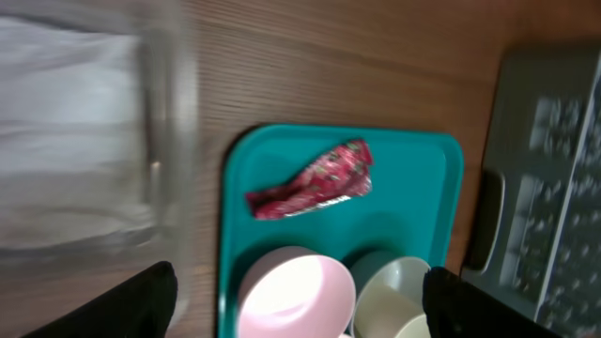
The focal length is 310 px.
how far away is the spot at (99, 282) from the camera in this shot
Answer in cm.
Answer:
Around 24.9 cm.
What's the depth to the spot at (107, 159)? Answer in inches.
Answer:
8.5 in from the camera.
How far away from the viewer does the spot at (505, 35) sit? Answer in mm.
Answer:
Close to 395 mm.
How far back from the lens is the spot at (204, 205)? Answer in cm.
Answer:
Somewhere near 27.4 cm.
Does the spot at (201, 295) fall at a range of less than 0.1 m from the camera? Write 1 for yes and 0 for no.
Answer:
0
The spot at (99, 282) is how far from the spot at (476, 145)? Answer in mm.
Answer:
About 460 mm, straight-line.
